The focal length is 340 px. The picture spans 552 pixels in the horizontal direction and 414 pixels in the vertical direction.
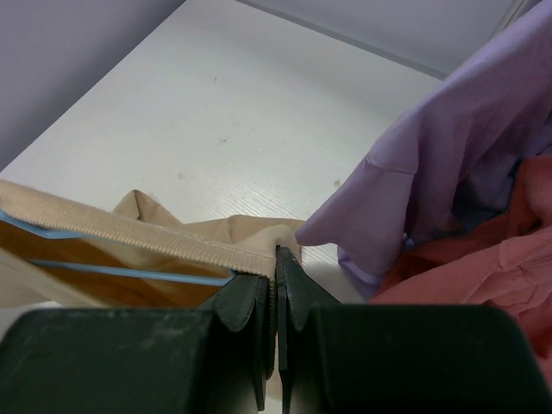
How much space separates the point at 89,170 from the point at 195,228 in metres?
0.217

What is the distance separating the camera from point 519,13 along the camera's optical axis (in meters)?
0.287

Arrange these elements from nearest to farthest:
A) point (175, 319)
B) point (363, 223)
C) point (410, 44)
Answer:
point (175, 319) → point (363, 223) → point (410, 44)

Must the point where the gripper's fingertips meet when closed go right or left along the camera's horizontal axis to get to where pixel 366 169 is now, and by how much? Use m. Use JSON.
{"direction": "right", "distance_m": 0.064}

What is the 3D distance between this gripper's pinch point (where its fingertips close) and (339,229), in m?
0.183

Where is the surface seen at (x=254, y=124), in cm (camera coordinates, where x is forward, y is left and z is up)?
(55.0, 3.1, 13.1)

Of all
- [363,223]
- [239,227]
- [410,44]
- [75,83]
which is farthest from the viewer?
[75,83]

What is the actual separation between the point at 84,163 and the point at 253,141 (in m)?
0.277

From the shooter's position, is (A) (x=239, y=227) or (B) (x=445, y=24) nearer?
(A) (x=239, y=227)

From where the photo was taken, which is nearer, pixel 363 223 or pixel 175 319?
pixel 175 319

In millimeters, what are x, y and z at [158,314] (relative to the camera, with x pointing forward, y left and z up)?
(34, 11, -11)

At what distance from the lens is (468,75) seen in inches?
7.30

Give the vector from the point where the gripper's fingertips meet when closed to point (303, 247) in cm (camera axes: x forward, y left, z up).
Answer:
(30.7, -4.0, -3.6)

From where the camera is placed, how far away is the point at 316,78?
22.91 inches

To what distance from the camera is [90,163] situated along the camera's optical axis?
21.47 inches

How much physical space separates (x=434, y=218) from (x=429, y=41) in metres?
0.376

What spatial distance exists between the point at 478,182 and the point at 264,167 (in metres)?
0.280

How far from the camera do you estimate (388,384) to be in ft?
0.096

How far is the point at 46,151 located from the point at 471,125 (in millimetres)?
616

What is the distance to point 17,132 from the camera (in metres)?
0.580

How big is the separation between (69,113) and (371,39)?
55.5 centimetres

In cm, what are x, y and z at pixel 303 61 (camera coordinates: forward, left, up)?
(60.2, -5.4, 25.6)

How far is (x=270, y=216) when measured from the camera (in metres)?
0.479

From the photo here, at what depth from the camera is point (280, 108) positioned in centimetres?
56.0

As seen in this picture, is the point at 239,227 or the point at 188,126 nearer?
the point at 239,227

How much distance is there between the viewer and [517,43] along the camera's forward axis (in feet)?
0.593

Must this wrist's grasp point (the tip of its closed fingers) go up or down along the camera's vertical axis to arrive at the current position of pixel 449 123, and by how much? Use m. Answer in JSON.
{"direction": "up", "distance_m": 0.072}
